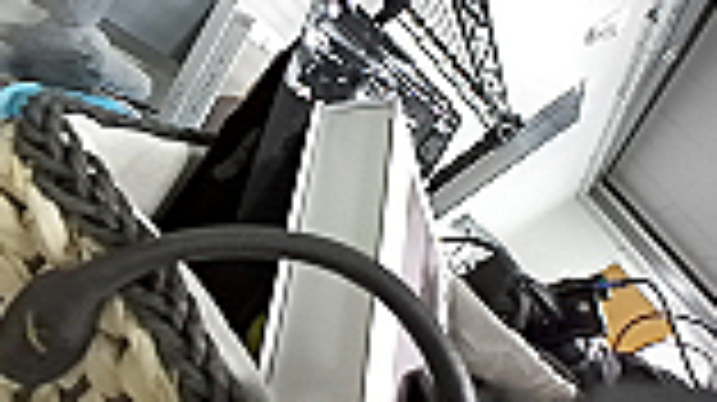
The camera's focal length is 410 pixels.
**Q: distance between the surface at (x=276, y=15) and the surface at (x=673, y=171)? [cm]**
Just about 283.5 cm.

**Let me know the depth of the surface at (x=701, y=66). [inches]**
It's roughly 73.3 in from the lens.

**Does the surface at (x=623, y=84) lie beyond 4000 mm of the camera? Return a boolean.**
false

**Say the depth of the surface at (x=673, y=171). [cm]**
That's 257.9 cm.

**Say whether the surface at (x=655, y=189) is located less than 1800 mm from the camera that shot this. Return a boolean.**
false

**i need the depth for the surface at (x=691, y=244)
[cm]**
Depth: 293.9 cm.

